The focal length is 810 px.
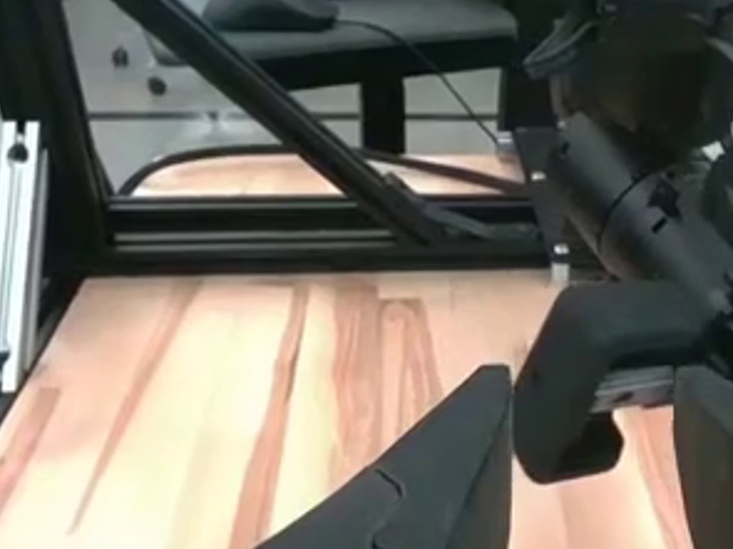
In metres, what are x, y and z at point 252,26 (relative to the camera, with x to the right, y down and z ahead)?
(-0.098, -0.222, 0.747)

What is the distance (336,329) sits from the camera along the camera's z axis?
48.9 centimetres

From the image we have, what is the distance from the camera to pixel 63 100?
488 millimetres

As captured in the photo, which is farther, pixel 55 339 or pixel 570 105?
pixel 55 339

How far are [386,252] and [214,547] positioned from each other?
0.23 m

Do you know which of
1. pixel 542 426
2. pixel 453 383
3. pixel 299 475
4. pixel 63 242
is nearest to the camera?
pixel 542 426

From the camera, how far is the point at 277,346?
479 millimetres

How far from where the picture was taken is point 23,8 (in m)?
0.45

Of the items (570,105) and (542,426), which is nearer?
(542,426)

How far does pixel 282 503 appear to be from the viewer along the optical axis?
15.05 inches

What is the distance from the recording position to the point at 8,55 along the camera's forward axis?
46.8 centimetres

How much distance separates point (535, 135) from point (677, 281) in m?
0.44

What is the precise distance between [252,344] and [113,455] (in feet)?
0.32

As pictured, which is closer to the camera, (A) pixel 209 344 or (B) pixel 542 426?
(B) pixel 542 426

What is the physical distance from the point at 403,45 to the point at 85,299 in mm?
386

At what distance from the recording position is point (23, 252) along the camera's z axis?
475mm

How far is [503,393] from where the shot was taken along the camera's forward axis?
3.74 inches

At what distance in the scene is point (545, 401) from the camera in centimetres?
22.0

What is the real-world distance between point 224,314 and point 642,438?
0.26 meters

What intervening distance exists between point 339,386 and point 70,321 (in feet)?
0.56

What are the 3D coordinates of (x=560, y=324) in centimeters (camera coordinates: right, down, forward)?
(5.3, 1.4, 21.5)

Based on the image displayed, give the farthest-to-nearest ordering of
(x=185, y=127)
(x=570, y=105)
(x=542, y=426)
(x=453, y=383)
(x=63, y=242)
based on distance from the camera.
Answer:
(x=185, y=127) → (x=63, y=242) → (x=453, y=383) → (x=570, y=105) → (x=542, y=426)

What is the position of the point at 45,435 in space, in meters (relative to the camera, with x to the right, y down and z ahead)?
(-0.152, 0.078, 0.429)
